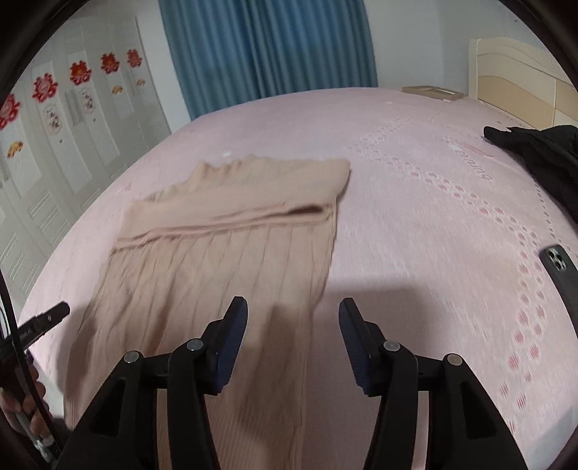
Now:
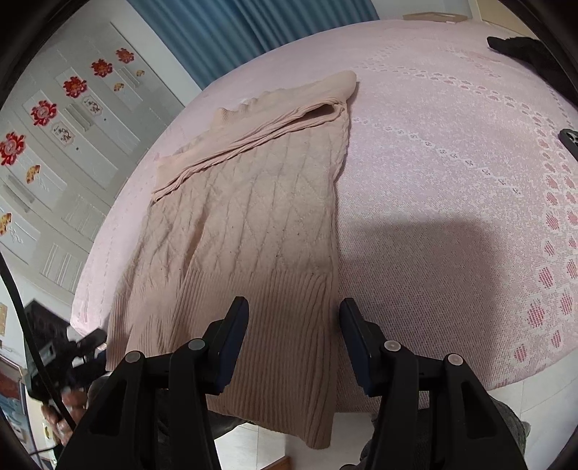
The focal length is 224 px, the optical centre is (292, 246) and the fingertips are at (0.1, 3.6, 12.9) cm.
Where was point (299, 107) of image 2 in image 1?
[285, 201]
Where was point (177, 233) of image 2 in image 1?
[137, 313]
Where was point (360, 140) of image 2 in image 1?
[344, 259]
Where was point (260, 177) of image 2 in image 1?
[232, 283]
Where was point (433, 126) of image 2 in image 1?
[420, 250]
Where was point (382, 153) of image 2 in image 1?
[363, 283]
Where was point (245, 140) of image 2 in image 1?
[221, 220]
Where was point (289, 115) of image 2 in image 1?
[273, 206]
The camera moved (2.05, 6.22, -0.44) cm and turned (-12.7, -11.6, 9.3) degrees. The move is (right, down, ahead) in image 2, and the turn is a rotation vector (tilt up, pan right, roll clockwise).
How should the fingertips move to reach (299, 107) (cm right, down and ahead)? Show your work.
Match in image 1: (285, 201)
Lens distortion: too large to triangulate
Depth by eye ~ 24.1 cm
Right of the camera ~ 0.8 cm
Down from the camera ~ -17.3 cm
From the fingertips = (right, down, depth) - fingertips = (0.8, -17.3, 24.1) - (0.1, 3.6, 12.9) = (0.7, -20.9, 11.2) cm
Between the fingers? no
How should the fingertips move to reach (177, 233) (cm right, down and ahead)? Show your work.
Match in image 1: (137, 313)
Lens distortion: too large to triangulate
Depth by eye ~ 23.5 cm
Right of the camera ~ -13.4 cm
Down from the camera ~ -1.5 cm
From the fingertips = (right, down, depth) - fingertips = (-13.4, -1.5, 23.5) - (0.1, 3.6, 12.9) = (-13.5, -5.1, 10.6) cm
Between the fingers? no
